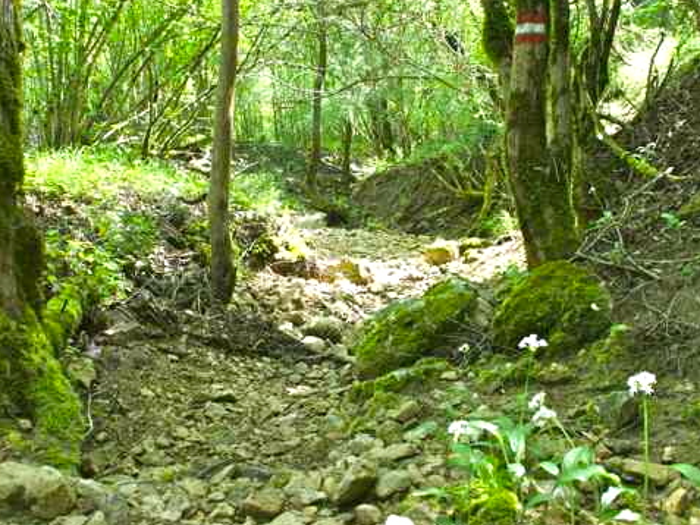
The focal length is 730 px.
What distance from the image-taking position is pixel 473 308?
15.5 ft

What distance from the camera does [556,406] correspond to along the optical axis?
3410mm

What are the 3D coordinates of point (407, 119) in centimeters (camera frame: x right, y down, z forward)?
(110, -278, 1423)

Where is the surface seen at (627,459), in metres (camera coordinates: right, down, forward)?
(1.01, 0.72, 2.74)

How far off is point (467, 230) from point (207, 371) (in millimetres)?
6344

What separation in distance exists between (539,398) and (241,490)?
130 cm

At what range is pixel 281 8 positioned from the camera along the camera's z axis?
26.3 ft

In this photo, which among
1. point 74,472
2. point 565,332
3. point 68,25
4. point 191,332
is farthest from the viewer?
point 68,25

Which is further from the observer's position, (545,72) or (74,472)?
(545,72)

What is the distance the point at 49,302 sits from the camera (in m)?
4.44

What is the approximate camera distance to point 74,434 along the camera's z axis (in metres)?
3.47

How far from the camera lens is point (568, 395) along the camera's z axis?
3.49 m

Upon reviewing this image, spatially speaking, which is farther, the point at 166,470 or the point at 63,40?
the point at 63,40

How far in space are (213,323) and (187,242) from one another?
4.44 feet

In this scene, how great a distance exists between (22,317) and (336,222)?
10.1 meters

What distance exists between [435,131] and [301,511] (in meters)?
11.5

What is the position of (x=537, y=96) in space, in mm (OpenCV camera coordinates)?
(1125, -1001, 4445)

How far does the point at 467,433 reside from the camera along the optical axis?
9.05ft

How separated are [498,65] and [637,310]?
2.04 meters

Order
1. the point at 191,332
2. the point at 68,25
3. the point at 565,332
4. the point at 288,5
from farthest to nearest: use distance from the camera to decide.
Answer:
the point at 68,25 > the point at 288,5 > the point at 191,332 > the point at 565,332

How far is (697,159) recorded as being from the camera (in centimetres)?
529

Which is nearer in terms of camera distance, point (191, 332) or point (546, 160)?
point (546, 160)

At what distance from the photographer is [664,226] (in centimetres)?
462
